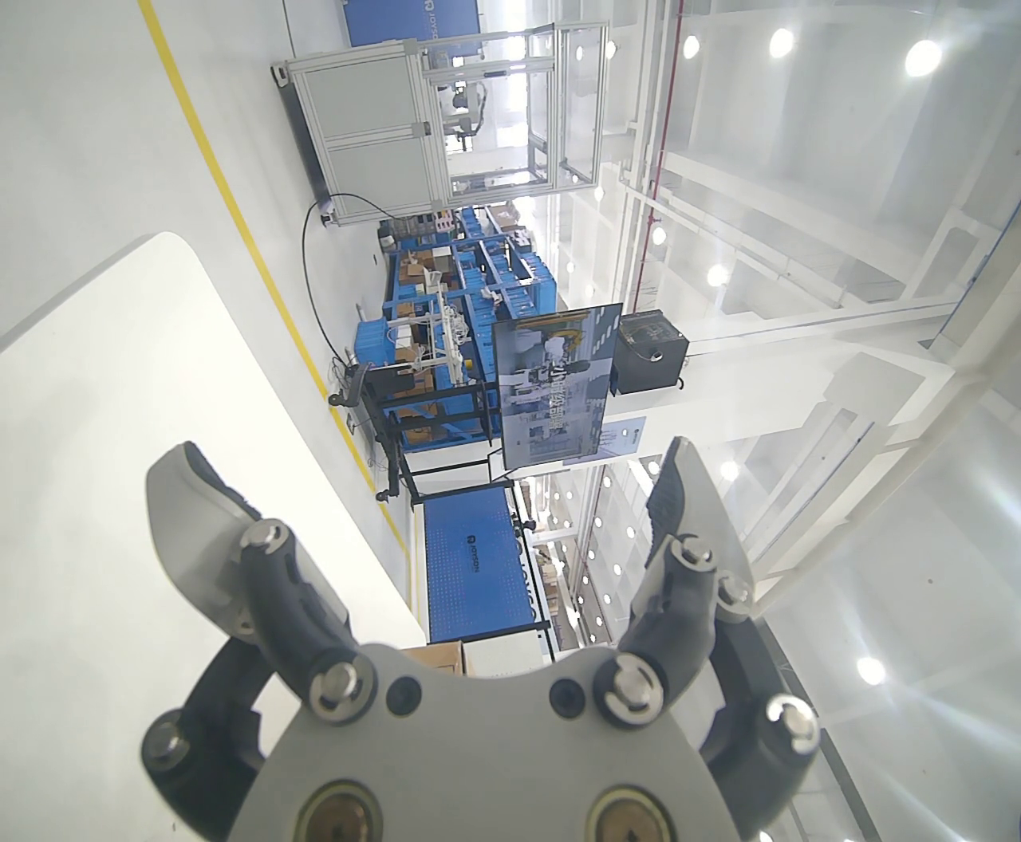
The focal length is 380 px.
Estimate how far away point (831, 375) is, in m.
3.883
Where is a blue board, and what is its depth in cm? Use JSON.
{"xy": [473, 568], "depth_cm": 367.5}
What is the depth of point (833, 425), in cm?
396.5
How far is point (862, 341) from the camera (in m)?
3.721
